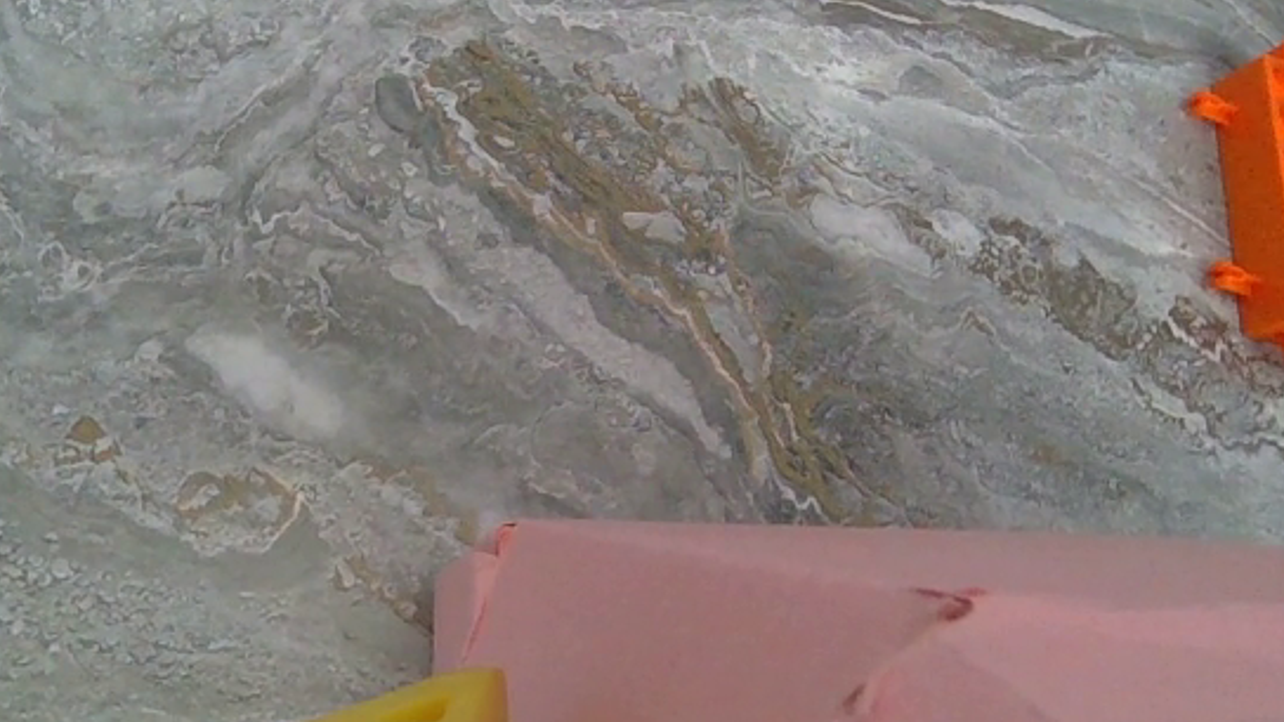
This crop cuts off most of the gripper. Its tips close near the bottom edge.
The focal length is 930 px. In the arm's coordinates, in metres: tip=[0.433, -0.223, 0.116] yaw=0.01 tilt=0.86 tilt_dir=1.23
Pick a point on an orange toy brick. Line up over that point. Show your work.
Orange toy brick: at (1268, 109)
Where the gripper would land: (417, 715)
Offset right in the image: about 0.261 m
Offset up in the image: about 0.182 m
Image right, in the arm's axes = (cos(yaw), sin(yaw)) = (cos(0.01), sin(0.01)) = (1.000, 0.010)
Image up, in the arm's axes = (-sin(yaw), cos(yaw)) = (-0.010, 1.000)
Move = offset right * image right + offset up * image up = 0.261 * (1.000, 0.010) + 0.182 * (-0.010, 1.000) = (0.259, 0.185) m
New position = tip + move = (0.433, -0.223) + (0.259, 0.185) = (0.692, -0.038) m
Distance to move = sqrt(0.259^2 + 0.185^2) = 0.318 m
Lined up already (within 0.02 m)? 0.318 >= 0.02, so no
